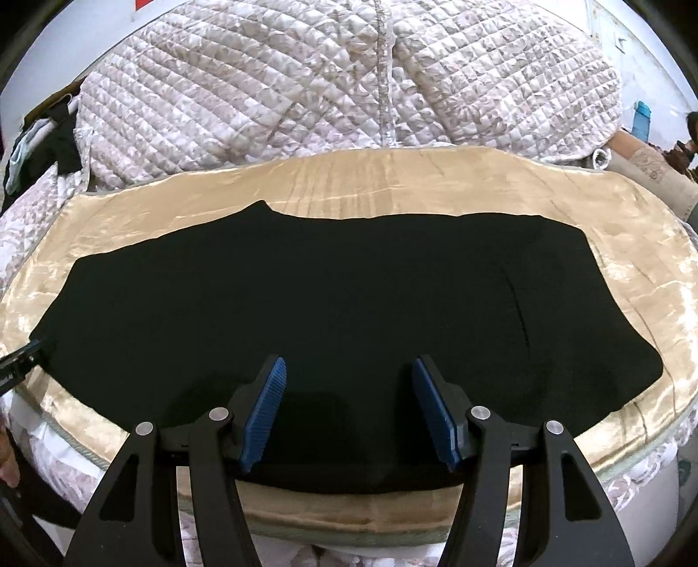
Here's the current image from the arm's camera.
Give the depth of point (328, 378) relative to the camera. About 12.2 centimeters from the camera.
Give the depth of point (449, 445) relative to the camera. About 6.4 centimeters from the camera.
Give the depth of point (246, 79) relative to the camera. About 34.8 centimeters from the camera.
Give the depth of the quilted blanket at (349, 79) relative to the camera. About 35.7 centimeters from the camera.
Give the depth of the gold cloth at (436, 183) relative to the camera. About 28.9 centimeters from the camera.
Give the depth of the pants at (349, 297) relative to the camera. About 15.5 centimeters from the camera.
